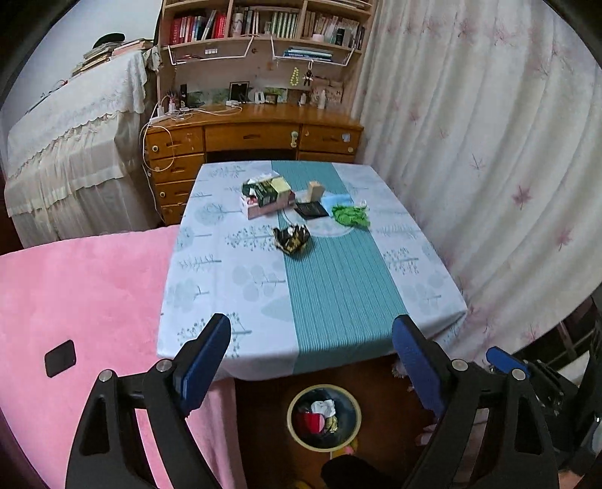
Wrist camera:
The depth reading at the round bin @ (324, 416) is 80.9 cm.
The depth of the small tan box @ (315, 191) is 72.0 cm.
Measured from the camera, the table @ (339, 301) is 51.6 cm away.
